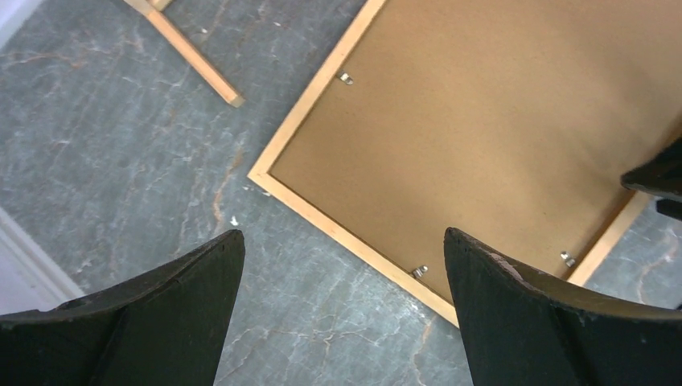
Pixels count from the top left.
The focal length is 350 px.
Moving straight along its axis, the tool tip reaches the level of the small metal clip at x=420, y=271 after 3.5 inches.
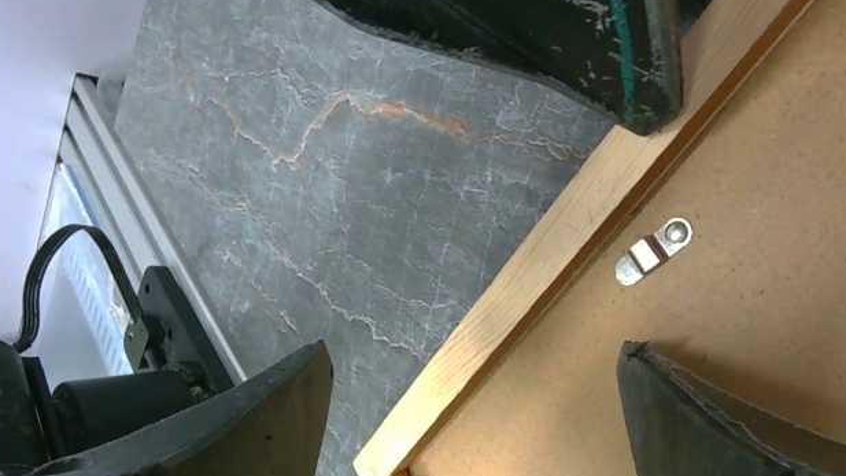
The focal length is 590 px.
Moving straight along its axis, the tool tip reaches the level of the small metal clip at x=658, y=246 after 0.9 inches.
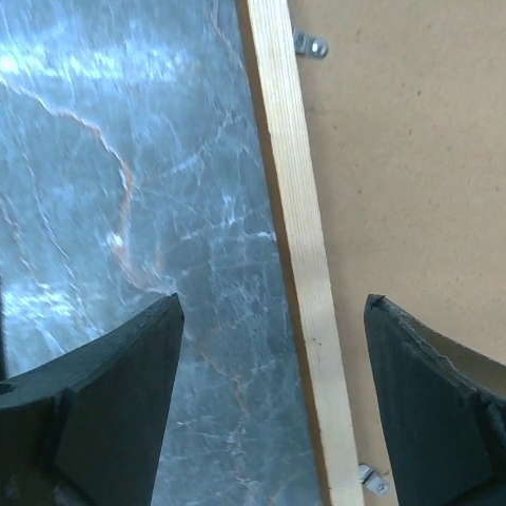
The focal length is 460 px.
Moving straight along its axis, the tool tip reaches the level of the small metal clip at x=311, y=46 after 3.8 inches.
